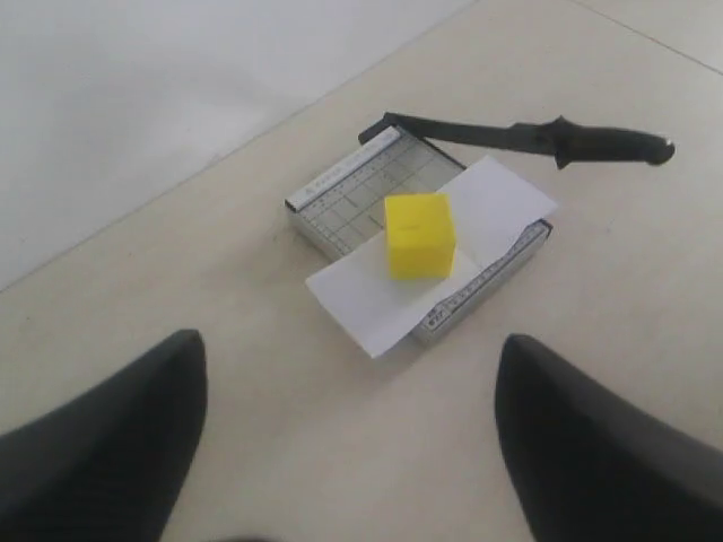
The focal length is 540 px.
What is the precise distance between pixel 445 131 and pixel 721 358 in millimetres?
352

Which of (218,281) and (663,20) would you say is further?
(663,20)

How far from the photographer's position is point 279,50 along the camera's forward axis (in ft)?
2.108

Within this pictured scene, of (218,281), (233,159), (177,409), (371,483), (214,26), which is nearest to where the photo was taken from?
(177,409)

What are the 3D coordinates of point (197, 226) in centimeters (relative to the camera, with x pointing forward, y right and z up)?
(64.7, -18.6, 2.4)

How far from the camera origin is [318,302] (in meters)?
0.580

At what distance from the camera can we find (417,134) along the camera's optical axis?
656 mm

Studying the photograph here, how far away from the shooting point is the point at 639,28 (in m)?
0.801

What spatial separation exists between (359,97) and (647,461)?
0.725 metres

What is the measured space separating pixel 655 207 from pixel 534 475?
61.4cm

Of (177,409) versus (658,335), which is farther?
(658,335)

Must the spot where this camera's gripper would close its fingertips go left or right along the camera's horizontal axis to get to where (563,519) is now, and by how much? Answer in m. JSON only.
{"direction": "right", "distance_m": 0.034}

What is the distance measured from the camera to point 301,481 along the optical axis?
481 mm

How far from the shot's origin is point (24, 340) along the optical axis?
57.5cm

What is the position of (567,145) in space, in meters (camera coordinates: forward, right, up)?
(0.487, 0.190, 0.090)

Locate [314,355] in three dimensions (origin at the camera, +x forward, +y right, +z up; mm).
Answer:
(546, -39, -109)

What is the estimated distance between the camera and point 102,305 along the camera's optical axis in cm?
59.4

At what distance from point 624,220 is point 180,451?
0.615 meters

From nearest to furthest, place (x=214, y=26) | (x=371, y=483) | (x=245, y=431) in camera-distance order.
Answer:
1. (x=371, y=483)
2. (x=245, y=431)
3. (x=214, y=26)

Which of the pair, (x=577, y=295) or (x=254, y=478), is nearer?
(x=254, y=478)

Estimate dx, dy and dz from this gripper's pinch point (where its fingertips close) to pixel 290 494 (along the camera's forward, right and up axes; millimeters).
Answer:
(354, -54, -186)

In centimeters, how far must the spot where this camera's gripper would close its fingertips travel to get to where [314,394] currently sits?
41.9

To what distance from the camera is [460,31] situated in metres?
0.822

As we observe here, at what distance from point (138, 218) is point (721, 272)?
2.134ft

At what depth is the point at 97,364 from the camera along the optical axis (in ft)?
1.821

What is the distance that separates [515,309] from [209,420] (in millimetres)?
322

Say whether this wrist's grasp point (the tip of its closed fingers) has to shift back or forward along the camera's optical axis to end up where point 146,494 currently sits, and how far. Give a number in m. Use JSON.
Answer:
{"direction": "back", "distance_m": 0.031}
